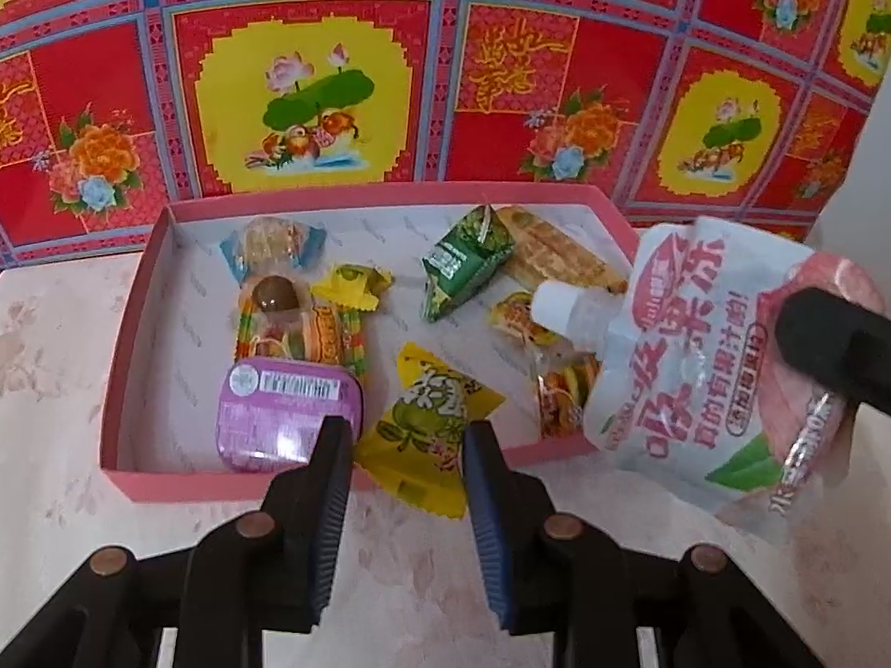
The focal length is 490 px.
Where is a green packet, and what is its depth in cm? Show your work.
Location: (467, 260)
Edges: (425, 299), (501, 224)
Size in pixels = sqrt((501 - 425)**2 + (299 - 224)**2) = 107 px
Real size ~ 5.5 cm
Depth = focal length * real size / size in pixels = 490 * 5.5 / 107 = 25.2 cm
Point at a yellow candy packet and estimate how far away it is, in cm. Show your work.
Location: (427, 429)
Edges: (401, 501), (460, 373)
Size in pixels = sqrt((460 - 401)**2 + (501 - 373)**2) = 141 px
Real size ~ 3.8 cm
Depth = focal length * real size / size in pixels = 490 * 3.8 / 141 = 13.2 cm
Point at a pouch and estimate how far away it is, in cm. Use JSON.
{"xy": [694, 367], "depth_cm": 9.9}
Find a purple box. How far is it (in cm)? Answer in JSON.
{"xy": [286, 411], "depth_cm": 18.4}
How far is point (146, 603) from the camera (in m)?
0.06
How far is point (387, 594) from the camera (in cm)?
16.3
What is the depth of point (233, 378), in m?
0.19
